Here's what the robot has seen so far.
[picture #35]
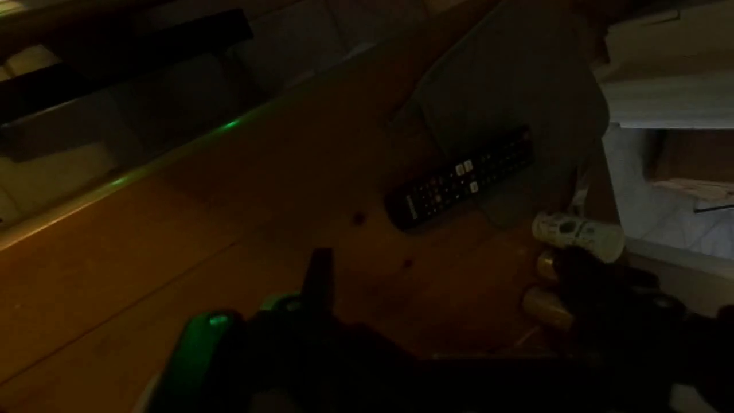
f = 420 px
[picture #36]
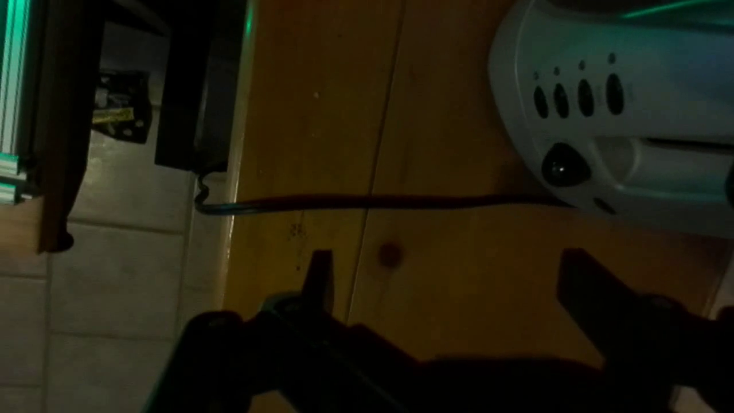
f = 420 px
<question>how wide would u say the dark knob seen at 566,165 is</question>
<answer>about 23 millimeters</answer>
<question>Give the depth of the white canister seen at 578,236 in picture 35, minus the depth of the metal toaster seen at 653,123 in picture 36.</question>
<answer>282 millimeters</answer>
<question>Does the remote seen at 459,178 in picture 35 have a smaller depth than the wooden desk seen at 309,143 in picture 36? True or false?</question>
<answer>false</answer>
